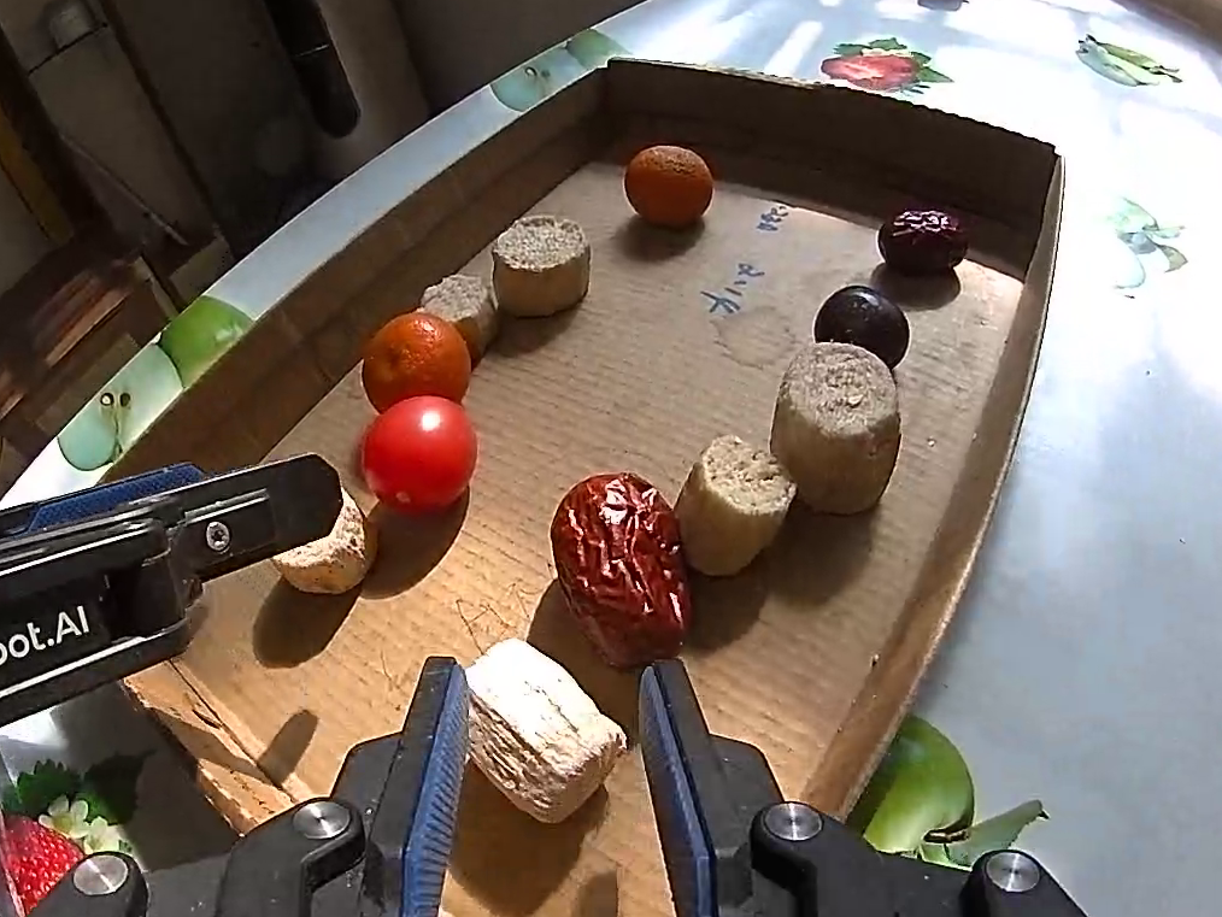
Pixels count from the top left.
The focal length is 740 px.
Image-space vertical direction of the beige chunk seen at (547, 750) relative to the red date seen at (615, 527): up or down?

Down

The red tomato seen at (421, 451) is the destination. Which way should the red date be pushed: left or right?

Left

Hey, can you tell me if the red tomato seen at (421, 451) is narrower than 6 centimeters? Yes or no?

Yes

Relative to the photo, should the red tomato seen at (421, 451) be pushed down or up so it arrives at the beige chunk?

Down

